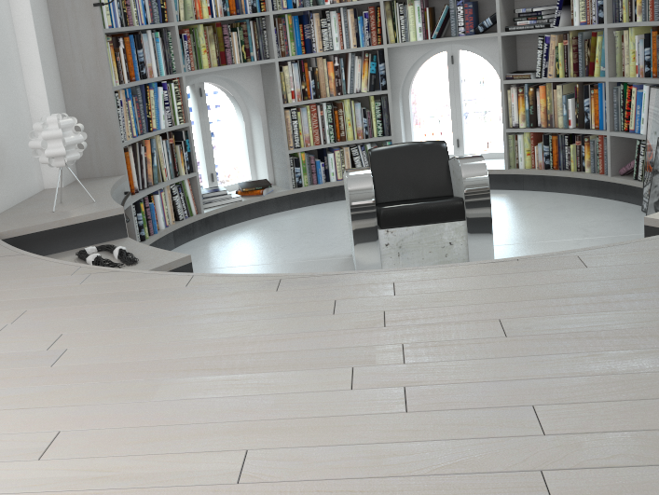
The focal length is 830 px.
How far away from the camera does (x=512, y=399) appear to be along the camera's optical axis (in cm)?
189

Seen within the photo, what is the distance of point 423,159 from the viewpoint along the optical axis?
210 inches

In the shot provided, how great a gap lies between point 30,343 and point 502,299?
1.45 metres

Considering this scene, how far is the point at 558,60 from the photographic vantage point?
21.0 feet

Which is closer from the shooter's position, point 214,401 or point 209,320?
point 214,401

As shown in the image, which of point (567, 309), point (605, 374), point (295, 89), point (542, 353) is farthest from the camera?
point (295, 89)

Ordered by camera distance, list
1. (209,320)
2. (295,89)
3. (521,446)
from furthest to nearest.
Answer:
(295,89) → (209,320) → (521,446)

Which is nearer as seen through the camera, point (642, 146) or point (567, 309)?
point (567, 309)

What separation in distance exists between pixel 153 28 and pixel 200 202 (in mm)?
1380

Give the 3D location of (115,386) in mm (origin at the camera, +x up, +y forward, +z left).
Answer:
(-366, 2156, 564)

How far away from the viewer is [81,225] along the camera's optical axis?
4.35m

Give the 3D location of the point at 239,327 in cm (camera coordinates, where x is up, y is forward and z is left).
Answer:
(-24, 249, 27)

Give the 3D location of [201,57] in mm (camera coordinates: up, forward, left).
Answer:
(1502, 6430, 1008)

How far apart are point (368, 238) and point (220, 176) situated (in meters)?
22.4

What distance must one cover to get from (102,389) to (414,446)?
88 centimetres

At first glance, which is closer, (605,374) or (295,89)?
(605,374)

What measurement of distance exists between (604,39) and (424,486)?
5.14 meters

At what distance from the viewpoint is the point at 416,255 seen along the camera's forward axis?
16.2ft

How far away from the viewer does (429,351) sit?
2181 millimetres

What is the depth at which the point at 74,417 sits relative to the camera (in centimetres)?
200

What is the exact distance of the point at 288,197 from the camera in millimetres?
7037

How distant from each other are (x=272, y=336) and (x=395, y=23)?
5059mm

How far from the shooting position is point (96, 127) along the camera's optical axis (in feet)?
17.8
